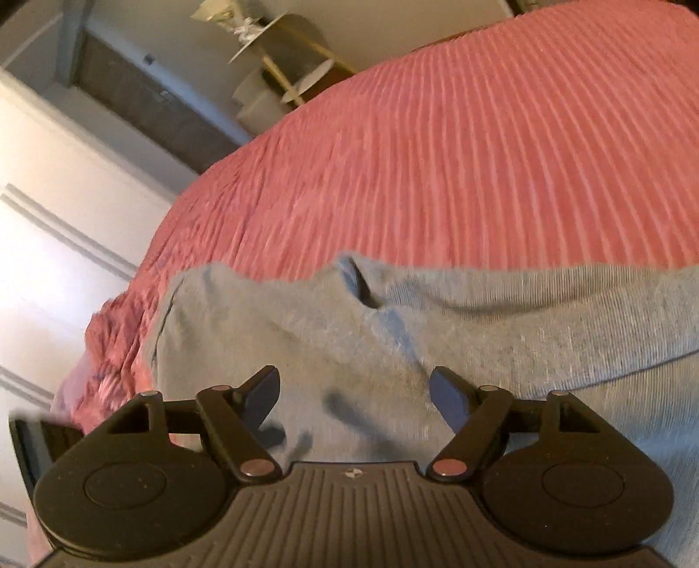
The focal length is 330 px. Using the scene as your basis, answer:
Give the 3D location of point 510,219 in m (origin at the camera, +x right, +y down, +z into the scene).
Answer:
(0.088, -0.045, 0.169)

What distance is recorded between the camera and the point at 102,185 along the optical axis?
1.336 meters

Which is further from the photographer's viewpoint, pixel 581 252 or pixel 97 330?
pixel 97 330

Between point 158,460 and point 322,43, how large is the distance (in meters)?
2.099

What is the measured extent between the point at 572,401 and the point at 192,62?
2.691 metres

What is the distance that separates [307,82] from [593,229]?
188.8cm

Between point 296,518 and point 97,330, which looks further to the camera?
point 97,330

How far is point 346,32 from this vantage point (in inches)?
54.42

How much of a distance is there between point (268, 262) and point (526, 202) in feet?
0.805

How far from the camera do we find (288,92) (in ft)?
4.967

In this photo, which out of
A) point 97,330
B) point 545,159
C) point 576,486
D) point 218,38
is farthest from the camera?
point 218,38

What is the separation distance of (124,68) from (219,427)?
3191 mm

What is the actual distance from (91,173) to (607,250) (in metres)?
2.089

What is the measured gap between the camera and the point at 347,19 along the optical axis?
51.01 inches

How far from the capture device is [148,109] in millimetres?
2110

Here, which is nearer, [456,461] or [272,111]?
[456,461]

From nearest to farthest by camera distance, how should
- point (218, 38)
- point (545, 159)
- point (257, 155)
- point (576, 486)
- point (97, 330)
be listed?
point (576, 486)
point (545, 159)
point (257, 155)
point (97, 330)
point (218, 38)

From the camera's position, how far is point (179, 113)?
217.3 cm

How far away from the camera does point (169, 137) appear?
7.897ft

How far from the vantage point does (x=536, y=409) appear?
0.079 m

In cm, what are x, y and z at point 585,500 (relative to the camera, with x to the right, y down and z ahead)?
(4.1, 3.7, 4.0)

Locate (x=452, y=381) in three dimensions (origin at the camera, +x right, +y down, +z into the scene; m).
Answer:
(0.034, 0.029, 0.109)

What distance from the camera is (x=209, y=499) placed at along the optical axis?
0.149 ft
